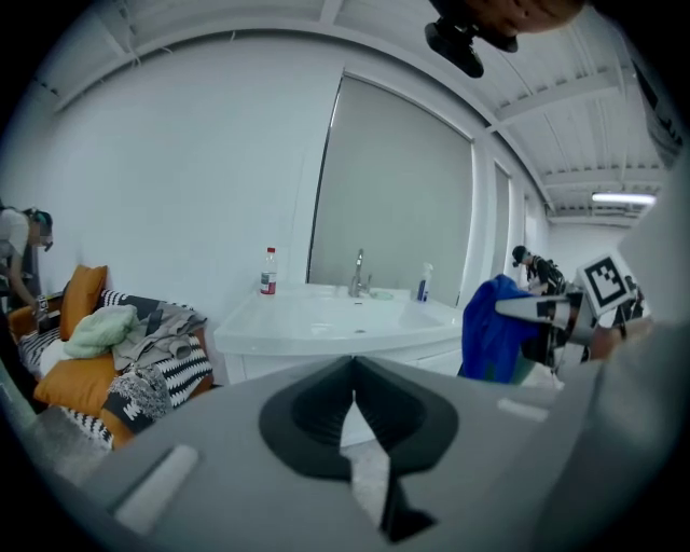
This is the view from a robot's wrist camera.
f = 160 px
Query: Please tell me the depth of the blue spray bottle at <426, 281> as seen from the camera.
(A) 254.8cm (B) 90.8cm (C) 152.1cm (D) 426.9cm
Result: B
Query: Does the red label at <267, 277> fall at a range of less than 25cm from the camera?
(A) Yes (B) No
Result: B
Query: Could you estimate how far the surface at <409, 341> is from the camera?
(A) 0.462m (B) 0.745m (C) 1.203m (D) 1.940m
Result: A
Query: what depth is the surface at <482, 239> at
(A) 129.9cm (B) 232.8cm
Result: A
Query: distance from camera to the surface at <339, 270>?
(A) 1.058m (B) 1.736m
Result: A
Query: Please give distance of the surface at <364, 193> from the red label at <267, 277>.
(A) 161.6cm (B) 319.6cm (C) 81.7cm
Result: C
